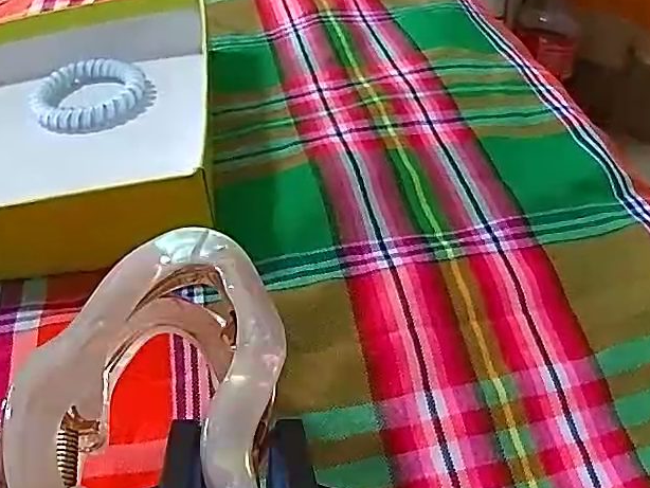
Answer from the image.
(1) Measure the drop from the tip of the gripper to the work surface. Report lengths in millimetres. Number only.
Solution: 28
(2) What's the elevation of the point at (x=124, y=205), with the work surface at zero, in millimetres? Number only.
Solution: 24
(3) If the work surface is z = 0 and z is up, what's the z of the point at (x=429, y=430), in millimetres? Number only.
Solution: 0
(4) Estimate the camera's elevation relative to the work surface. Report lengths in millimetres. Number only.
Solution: 148
